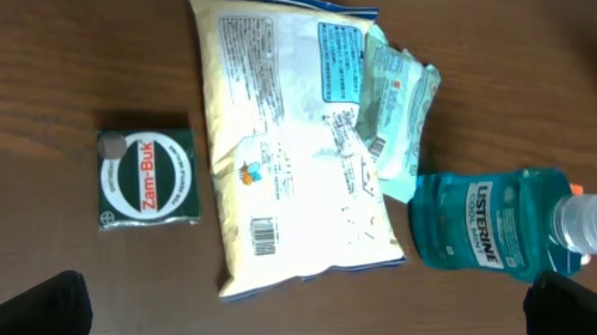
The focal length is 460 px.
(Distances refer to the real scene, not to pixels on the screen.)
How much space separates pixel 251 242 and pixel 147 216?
68mm

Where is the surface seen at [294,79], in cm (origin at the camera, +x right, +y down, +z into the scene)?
(-0.2, -5.7, 29.0)

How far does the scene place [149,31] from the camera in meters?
0.327

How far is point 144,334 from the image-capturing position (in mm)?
308

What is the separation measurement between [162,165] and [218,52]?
0.082 meters

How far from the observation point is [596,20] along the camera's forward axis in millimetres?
492

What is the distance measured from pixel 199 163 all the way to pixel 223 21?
101 millimetres

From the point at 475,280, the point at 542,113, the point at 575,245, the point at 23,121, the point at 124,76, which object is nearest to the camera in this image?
the point at 575,245

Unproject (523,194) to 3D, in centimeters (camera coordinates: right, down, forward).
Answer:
(13.9, 1.7, 28.2)

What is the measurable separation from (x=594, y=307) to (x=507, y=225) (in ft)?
0.738

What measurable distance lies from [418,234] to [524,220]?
104 mm

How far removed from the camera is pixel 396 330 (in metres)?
0.371

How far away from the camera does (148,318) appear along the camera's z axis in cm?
31.0

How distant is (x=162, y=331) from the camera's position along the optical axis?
0.312 m

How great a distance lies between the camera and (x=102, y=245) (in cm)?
30.4

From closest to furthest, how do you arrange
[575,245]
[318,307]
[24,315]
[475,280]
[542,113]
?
[24,315], [575,245], [318,307], [475,280], [542,113]

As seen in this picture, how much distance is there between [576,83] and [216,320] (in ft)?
1.397

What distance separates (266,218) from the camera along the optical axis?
30.6cm

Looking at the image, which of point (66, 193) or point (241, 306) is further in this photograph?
point (241, 306)

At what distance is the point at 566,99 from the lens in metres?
0.462

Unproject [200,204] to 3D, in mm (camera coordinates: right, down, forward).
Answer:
(-69, 26, 327)

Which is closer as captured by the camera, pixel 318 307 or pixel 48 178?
pixel 48 178

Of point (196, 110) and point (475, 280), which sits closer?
point (196, 110)
